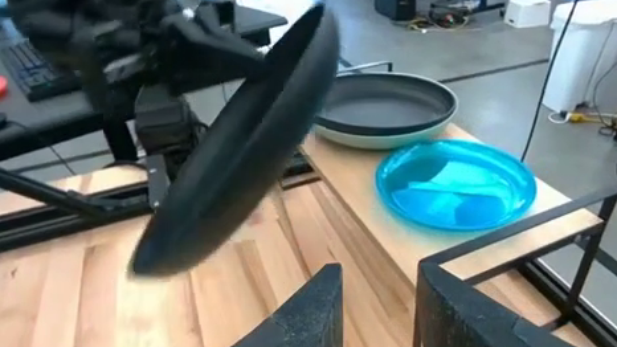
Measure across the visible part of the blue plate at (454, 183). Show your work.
Physical span ≈ 15.4 cm
Edges: (376, 185), (535, 185)
Span in pixels = 535 - 376 = 159 px
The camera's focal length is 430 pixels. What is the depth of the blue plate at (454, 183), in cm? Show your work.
Depth = focal length · physical span / span in pixels = 430 · 15.4 / 159 = 41.6 cm
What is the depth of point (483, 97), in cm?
305.1
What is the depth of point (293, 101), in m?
0.23
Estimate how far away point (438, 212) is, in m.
0.41
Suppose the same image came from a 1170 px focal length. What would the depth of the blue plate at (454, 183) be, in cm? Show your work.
Depth = focal length · physical span / span in pixels = 1170 · 15.4 / 159 = 113.3 cm
